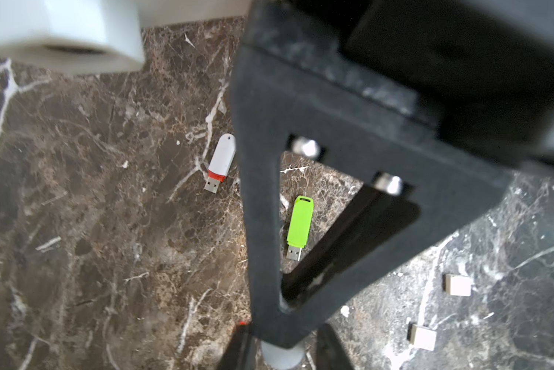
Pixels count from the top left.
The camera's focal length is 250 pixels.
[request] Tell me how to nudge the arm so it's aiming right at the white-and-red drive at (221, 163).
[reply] Left 6.0 cm, up 0.7 cm.
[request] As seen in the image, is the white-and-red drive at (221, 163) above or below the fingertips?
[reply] Above.
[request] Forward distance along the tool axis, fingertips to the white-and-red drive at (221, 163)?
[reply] Roughly 16.4 cm.
